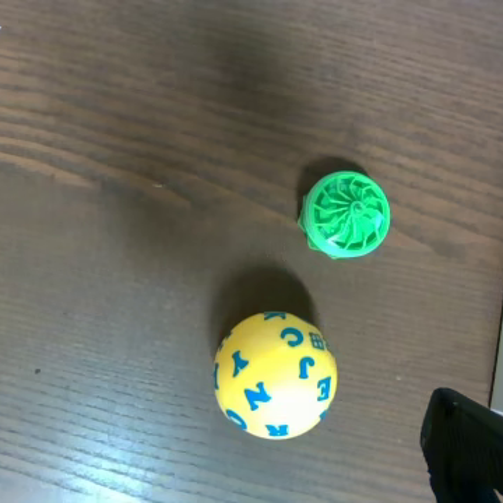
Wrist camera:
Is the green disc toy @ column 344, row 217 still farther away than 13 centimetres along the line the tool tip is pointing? yes
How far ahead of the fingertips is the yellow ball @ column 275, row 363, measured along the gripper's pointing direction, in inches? 4.0 inches
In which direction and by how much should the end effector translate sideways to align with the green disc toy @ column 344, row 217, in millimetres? 84 millimetres to the right
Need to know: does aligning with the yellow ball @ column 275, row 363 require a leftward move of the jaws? no
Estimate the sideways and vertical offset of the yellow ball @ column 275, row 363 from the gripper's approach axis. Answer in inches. 1.5 inches to the right, 2.9 inches down
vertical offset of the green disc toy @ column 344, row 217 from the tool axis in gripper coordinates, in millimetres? 26 millimetres down
